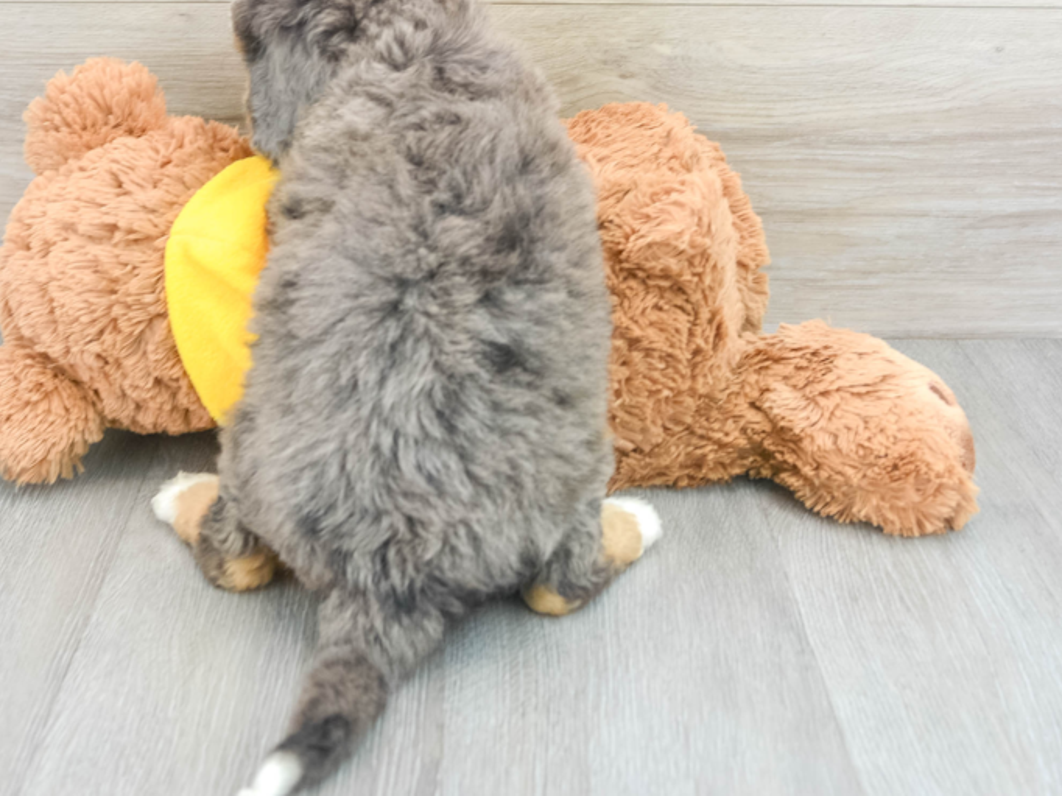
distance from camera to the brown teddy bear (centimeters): 59.8
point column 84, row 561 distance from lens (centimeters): 60.3
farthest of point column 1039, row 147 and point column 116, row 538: point column 1039, row 147
